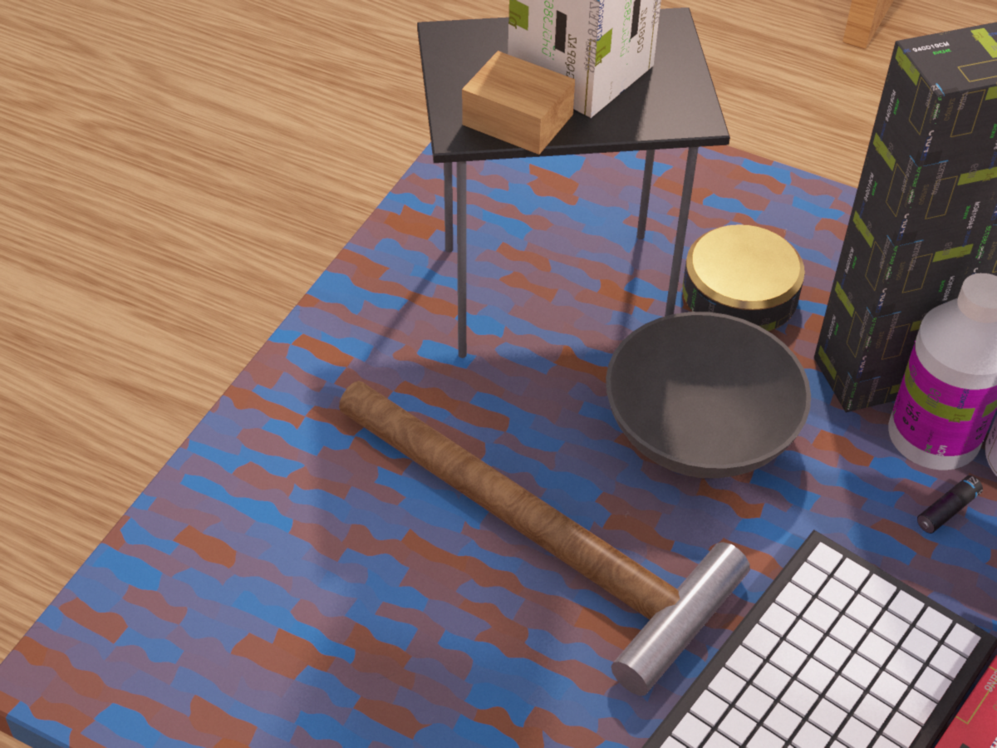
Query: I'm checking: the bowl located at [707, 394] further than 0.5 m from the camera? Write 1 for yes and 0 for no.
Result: 1
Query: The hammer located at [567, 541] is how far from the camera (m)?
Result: 0.96 m
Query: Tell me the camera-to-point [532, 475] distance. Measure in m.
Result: 1.02 m
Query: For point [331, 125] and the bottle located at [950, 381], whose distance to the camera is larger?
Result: Point [331, 125]
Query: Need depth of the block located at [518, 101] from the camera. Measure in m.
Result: 0.92 m
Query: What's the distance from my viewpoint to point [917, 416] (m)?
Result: 1.00 m
